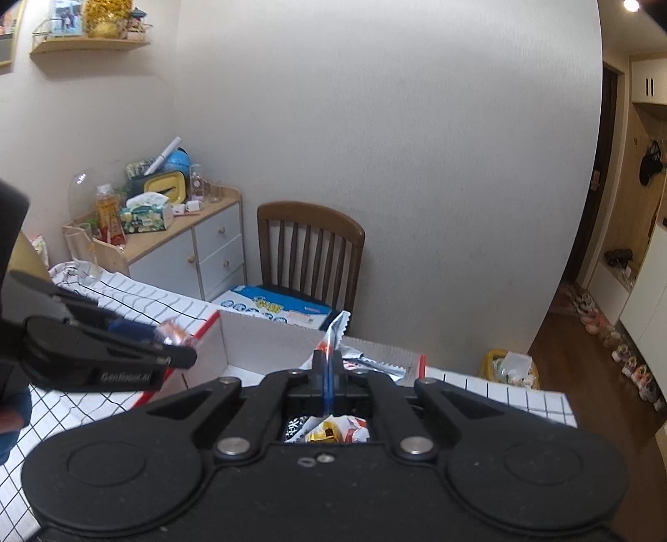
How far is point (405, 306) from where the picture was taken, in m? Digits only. 1.189
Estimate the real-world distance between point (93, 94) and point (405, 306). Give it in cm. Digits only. 139.6
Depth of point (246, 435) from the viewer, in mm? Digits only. 60
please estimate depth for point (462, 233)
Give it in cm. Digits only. 98.9
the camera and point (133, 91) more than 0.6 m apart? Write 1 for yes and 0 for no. 1
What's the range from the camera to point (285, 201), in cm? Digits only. 112.1
